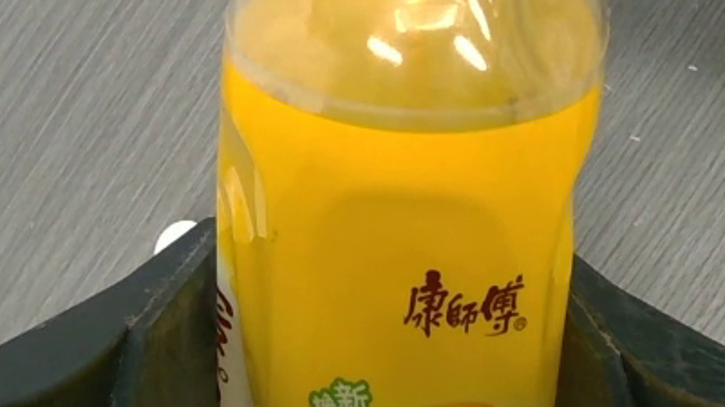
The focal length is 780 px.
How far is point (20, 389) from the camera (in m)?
0.07
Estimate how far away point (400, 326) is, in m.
0.08
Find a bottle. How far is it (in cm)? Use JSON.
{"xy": [416, 47], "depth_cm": 7.3}
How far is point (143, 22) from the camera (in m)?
0.40
